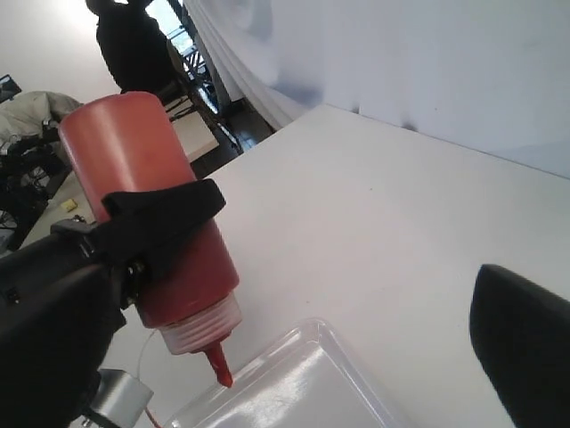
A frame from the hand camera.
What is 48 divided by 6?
8
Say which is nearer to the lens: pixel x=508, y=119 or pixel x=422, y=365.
pixel x=422, y=365
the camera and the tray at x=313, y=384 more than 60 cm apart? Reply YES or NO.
NO.
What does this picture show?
A black gripper is holding a red bottle with its nozzle pointing down, near a clear tray on a white table.
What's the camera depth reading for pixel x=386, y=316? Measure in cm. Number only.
41.0
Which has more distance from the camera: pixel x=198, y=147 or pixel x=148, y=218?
pixel x=198, y=147
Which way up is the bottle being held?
Tilted, with its nozzle pointing down
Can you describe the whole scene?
A black gripper holds a red squeeze bottle over a white tabletop, with a clear plastic tray near the bottom of the view and a shiny metal object beside it. White fabric hangs along the far side of the table. The background at the upper left is cluttered with dark objects and what looks like equipment.
